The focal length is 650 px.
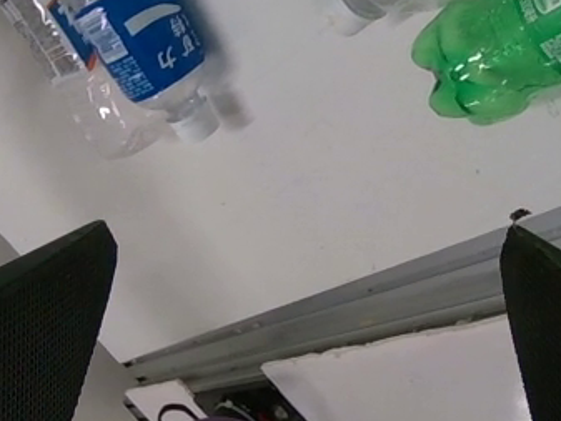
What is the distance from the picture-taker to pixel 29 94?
64.9 centimetres

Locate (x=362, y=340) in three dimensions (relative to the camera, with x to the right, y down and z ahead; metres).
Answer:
(0.072, 0.112, 0.574)

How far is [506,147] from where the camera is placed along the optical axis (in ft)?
1.188

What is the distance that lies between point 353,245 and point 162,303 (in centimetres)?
33.6

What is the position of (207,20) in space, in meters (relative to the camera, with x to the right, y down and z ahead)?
(-0.050, -0.130, 0.442)

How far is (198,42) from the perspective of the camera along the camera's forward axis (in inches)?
17.99

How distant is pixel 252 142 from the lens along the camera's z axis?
0.493m

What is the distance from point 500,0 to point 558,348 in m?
0.194

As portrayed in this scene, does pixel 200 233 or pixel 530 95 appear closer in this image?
pixel 530 95

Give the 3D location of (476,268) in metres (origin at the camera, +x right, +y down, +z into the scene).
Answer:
(0.134, 0.039, 0.438)

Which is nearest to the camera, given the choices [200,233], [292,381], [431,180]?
[431,180]

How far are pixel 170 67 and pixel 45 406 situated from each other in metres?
0.332

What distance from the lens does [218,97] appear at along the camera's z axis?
0.485m

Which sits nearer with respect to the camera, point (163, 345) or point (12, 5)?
point (12, 5)

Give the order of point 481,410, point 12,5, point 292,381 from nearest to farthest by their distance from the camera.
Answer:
point 12,5, point 481,410, point 292,381

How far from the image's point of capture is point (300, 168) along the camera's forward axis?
480 mm

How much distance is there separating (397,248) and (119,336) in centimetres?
55.4

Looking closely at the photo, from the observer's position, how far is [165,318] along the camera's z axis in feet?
2.589

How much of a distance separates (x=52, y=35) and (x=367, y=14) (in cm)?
24.4

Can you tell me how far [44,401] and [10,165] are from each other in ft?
2.346

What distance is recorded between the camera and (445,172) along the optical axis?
0.401m

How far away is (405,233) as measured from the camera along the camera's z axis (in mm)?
458

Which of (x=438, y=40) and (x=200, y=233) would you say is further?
(x=200, y=233)
